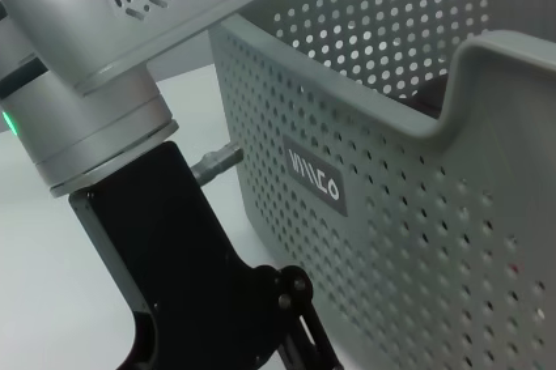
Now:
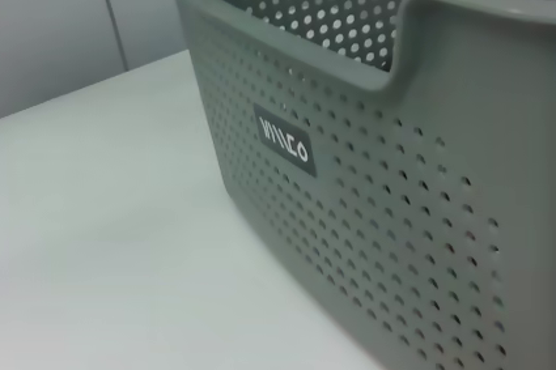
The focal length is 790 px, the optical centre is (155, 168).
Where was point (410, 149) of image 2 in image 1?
[452, 200]
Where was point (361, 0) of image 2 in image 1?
[395, 27]
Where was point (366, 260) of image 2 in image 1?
[396, 308]
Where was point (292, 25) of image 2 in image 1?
[322, 49]
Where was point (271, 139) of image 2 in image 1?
[299, 172]
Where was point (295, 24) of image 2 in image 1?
[325, 48]
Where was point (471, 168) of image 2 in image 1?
[520, 227]
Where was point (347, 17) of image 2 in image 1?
[379, 44]
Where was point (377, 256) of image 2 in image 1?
[407, 305]
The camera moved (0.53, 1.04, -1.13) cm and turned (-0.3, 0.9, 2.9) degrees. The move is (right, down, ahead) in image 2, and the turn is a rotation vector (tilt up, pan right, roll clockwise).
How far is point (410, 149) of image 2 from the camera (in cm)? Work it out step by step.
Match in image 1: (452, 200)
Lens distortion: small
Corrected for the turn = (452, 200) rotated by (0.3, -0.9, -2.9) degrees = (439, 181)
Shift in y = 181 - 149 = 32 px
Pixels from centre = 181 - 168 = 13 px
Depth = (focal length * move down - pixels from centre * move ahead) / shift = (790 * 1.04 - 13 * (-1.13)) / 32 = (821.6 - (-14.69)) / 32 = 836.29 / 32 = 26.1 cm
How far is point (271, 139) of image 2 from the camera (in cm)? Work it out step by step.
Match in image 1: (299, 172)
Lens distortion: small
Corrected for the turn = (299, 172) rotated by (0.3, -0.9, -2.9) degrees = (286, 161)
Shift in y = 161 - 139 = 22 px
Pixels from centre = 161 - 168 = -7 px
Depth = (focal length * move down - pixels from centre * move ahead) / shift = (790 * 1.04 - (-7) * (-1.13)) / 22 = (821.6 - 7.91) / 22 = 813.69 / 22 = 37.0 cm
